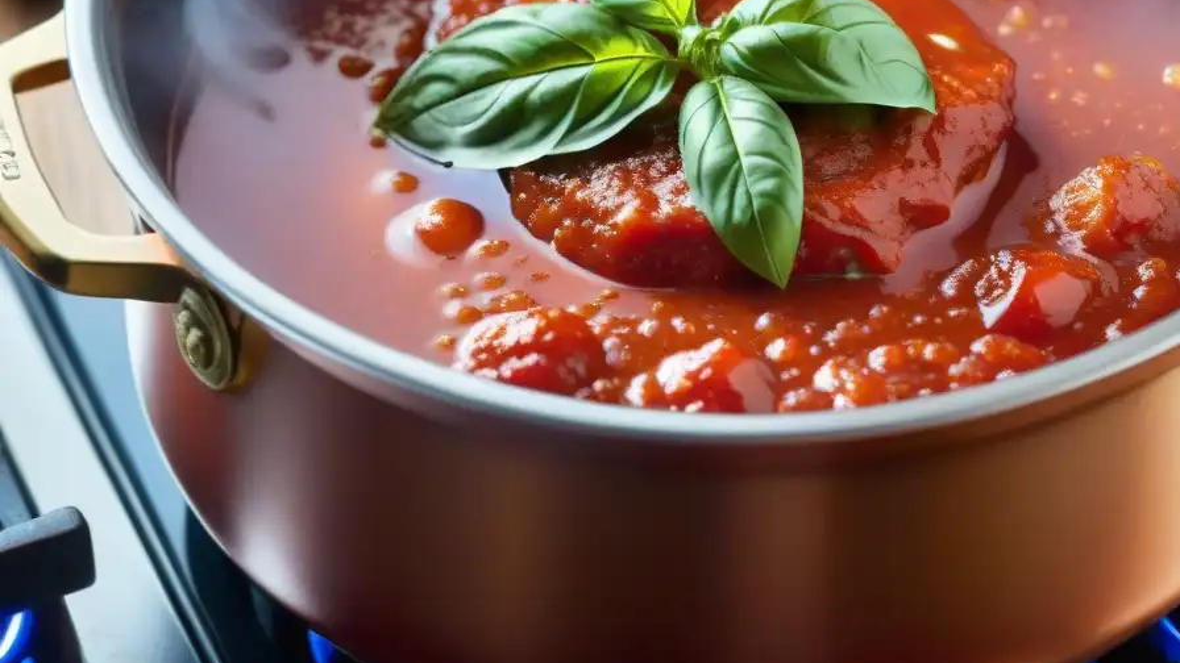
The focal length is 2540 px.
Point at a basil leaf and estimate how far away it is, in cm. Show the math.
Location: (526, 87)
Endpoints: (375, 120), (669, 55)
Size in pixels = sqrt((669 - 375)^2 + (120 - 55)^2) = 301 px
True size: about 5.6 cm
Depth = focal length * true size / size in pixels = 2540 * 5.6 / 301 = 47.3 cm
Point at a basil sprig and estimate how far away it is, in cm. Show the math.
Location: (642, 62)
Endpoints: (428, 54), (934, 99)
Size in pixels = sqrt((934 - 428)^2 + (99 - 54)^2) = 508 px
True size: about 9.3 cm
Depth = focal length * true size / size in pixels = 2540 * 9.3 / 508 = 46.5 cm
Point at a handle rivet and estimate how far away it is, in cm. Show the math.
Location: (206, 340)
Endpoints: (185, 288), (224, 388)
Size in pixels = sqrt((224 - 185)^2 + (388 - 288)^2) = 107 px
True size: about 1.8 cm
Depth = focal length * true size / size in pixels = 2540 * 1.8 / 107 = 42.7 cm
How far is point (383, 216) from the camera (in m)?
0.480
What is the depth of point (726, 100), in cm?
45.3
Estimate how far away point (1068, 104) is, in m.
0.517
